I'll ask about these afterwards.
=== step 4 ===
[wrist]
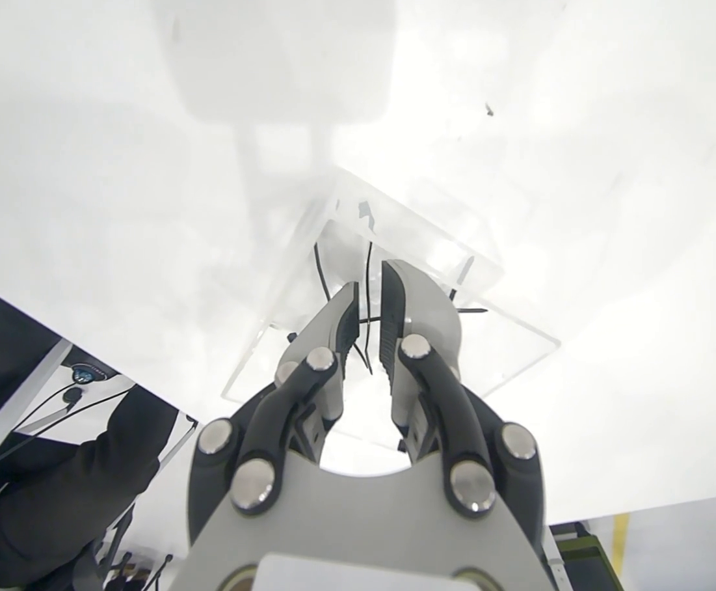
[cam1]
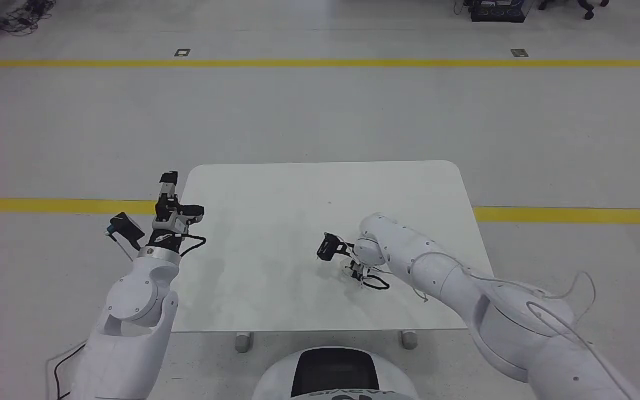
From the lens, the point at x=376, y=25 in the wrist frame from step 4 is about 0.082 m away.
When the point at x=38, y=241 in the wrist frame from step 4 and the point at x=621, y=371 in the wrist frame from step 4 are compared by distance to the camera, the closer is the point at x=38, y=241 in the wrist frame from step 4.
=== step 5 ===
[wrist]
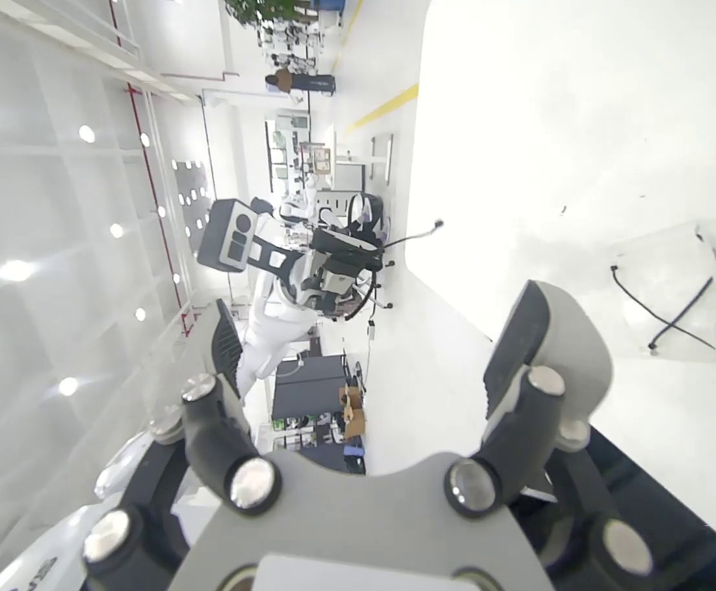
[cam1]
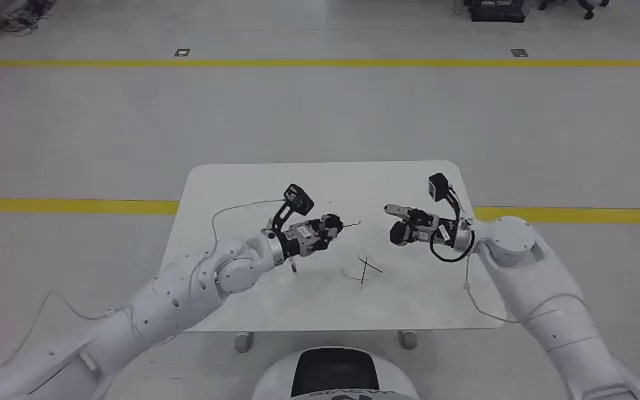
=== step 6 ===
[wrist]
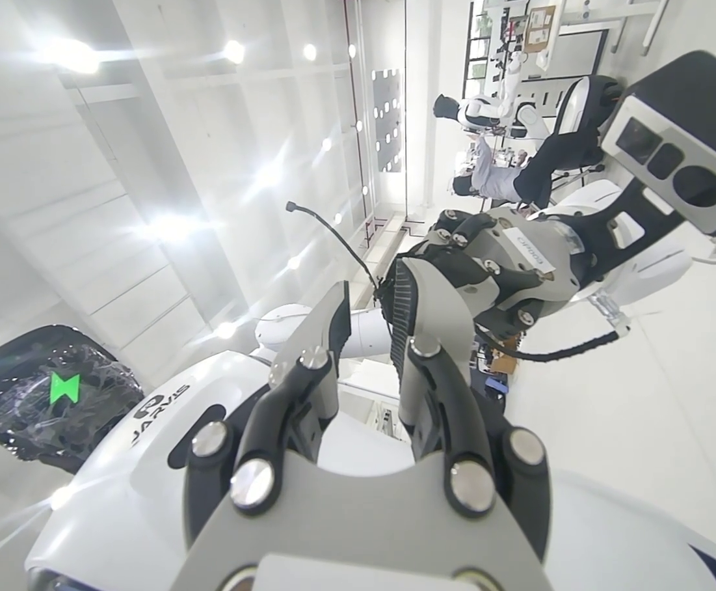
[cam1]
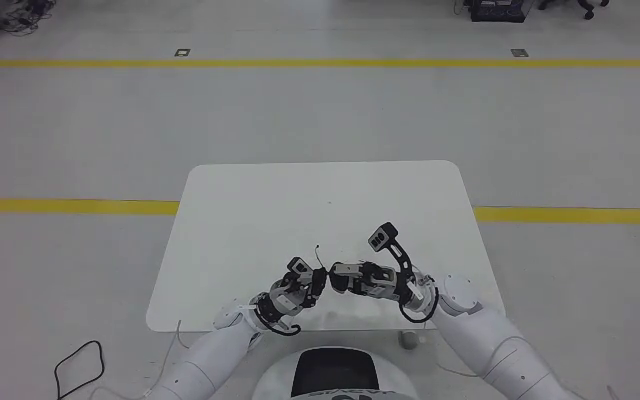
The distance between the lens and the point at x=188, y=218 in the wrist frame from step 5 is 6.913 m.
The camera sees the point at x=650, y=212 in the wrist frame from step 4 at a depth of 0.114 m.
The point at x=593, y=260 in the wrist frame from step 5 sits 0.286 m from the camera.
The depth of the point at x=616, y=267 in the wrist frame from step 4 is 0.130 m.
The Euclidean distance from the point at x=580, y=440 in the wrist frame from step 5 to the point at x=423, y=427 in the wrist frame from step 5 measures 2.691 m.
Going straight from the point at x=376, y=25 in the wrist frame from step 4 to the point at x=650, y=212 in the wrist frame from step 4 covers 0.128 m.
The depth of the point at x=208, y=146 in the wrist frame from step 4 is 0.104 m.
